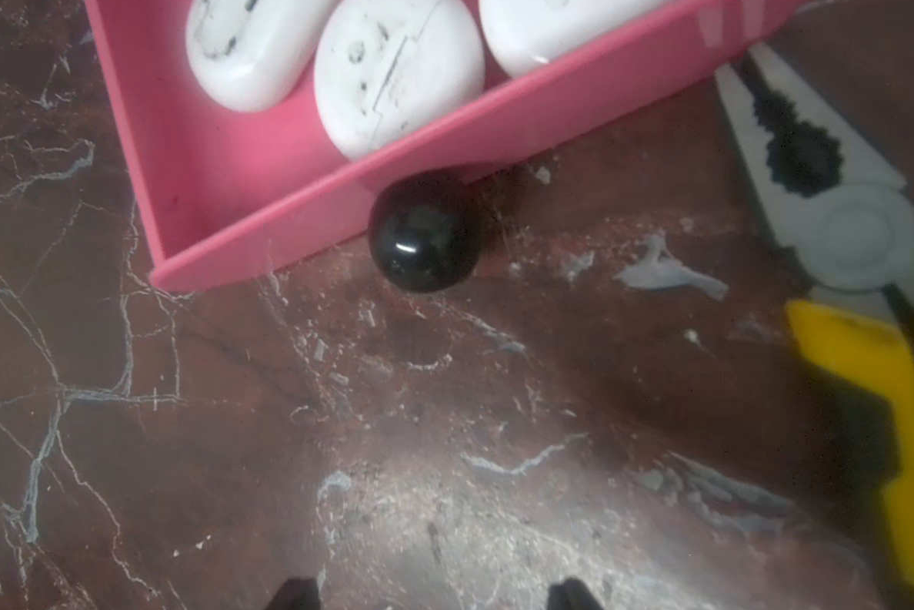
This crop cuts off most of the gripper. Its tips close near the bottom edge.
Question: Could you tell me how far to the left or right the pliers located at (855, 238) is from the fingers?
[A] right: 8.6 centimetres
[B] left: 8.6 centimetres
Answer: [A] right: 8.6 centimetres

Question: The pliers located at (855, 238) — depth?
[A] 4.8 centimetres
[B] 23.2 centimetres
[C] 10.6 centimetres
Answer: [C] 10.6 centimetres

